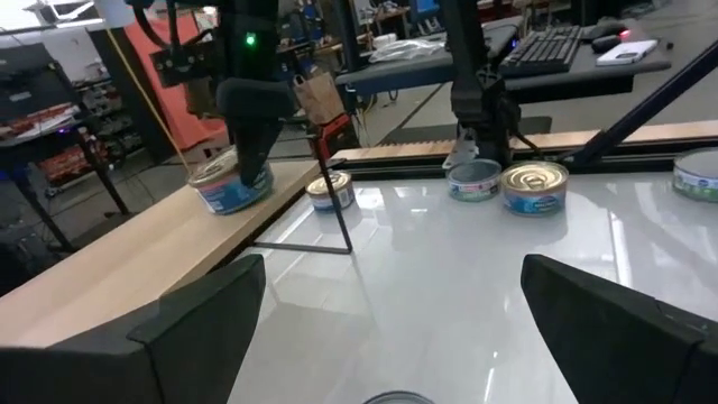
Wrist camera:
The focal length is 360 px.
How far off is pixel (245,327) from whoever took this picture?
9.2 cm

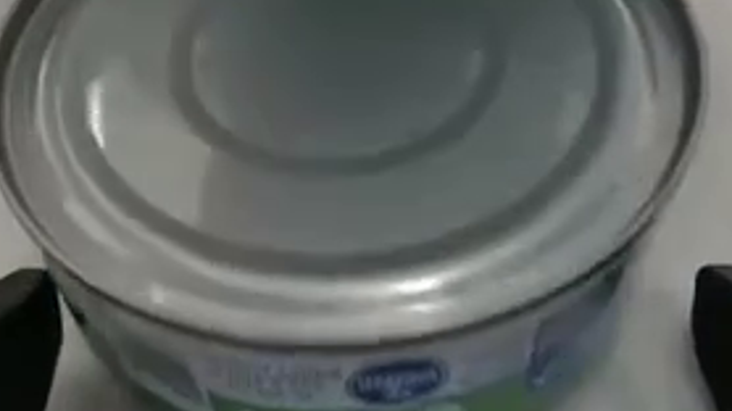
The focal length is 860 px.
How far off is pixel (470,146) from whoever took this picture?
8.4 cm

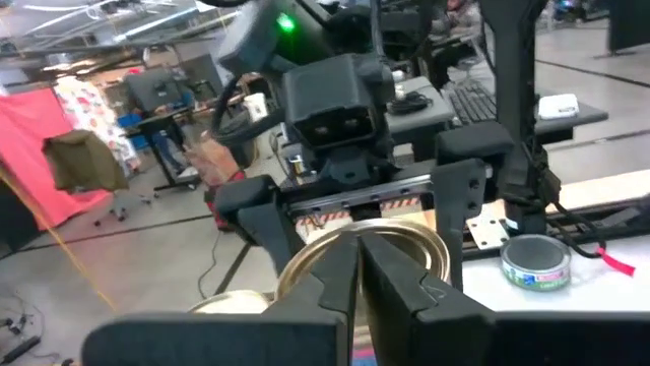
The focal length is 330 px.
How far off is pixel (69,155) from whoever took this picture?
340.4 cm

